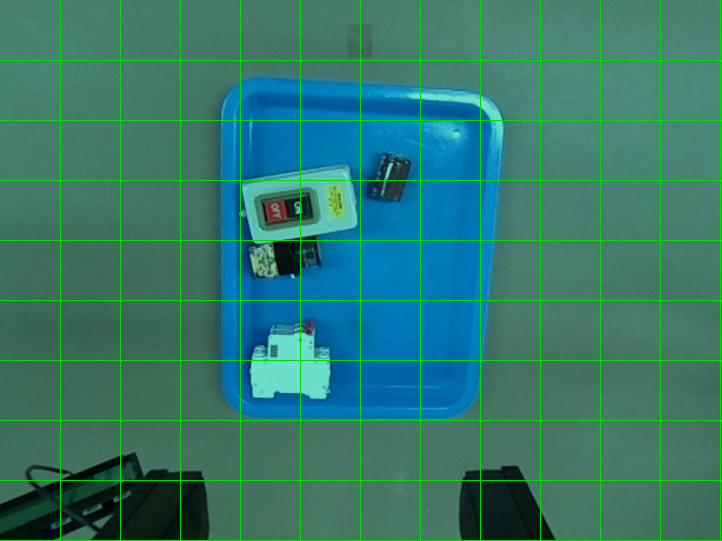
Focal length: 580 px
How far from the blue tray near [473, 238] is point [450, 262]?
1.4 inches
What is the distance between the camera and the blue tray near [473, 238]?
22.9 inches
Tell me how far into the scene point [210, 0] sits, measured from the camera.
21.0 inches
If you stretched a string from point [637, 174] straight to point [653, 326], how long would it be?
6.7 inches
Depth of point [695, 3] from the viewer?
22.2 inches
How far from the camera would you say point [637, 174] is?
23.5 inches
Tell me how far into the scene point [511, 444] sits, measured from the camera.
25.7 inches
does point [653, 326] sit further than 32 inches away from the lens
No
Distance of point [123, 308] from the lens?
23.1 inches
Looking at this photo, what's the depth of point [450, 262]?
23.7 inches
